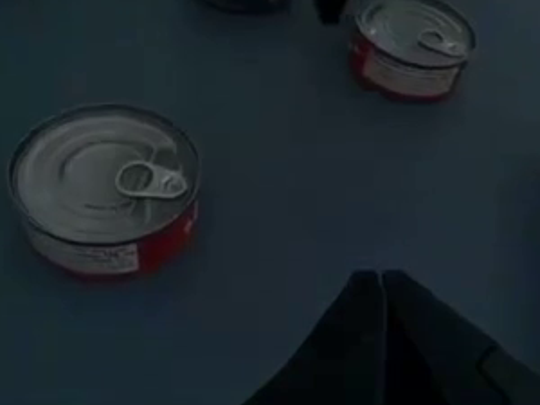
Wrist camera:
- Quick check: width of the red-labelled tin?
- 80 millimetres
- What's the z-distance of the red-labelled tin from the camera?
- 265 millimetres
